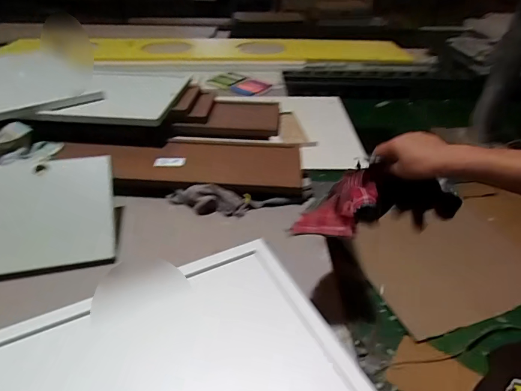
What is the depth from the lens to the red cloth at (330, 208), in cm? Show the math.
Opposite edges: (293, 235), (366, 168)
Physical size across the line of sight ≈ 16.3 cm
Size in the image = sqrt((366 - 293)^2 + (235 - 168)^2) = 99 px
Focal length ≈ 350 px
Depth = focal length * physical size / size in the image = 350 * 16.3 / 99 = 57.6 cm
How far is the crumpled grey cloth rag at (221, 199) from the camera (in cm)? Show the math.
Opposite edges: (165, 198), (290, 203)
Physical size across the line of sight ≈ 32.8 cm
Size in the image = sqrt((290 - 165)^2 + (203 - 198)^2) = 125 px
Depth = focal length * physical size / size in the image = 350 * 32.8 / 125 = 91.8 cm
